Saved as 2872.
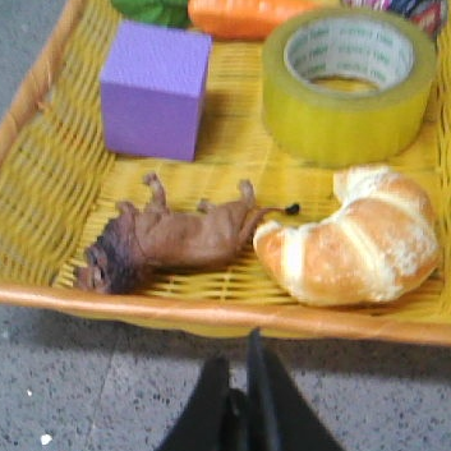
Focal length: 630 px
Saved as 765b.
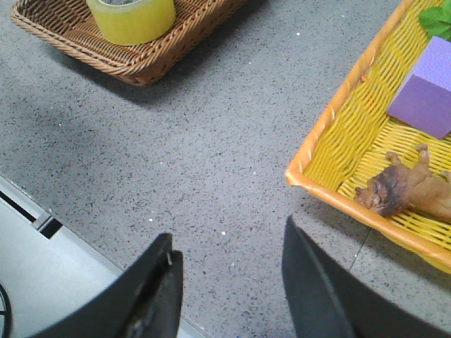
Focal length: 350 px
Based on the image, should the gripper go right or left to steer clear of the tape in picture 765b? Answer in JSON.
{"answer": "right"}

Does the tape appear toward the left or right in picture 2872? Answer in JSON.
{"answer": "right"}

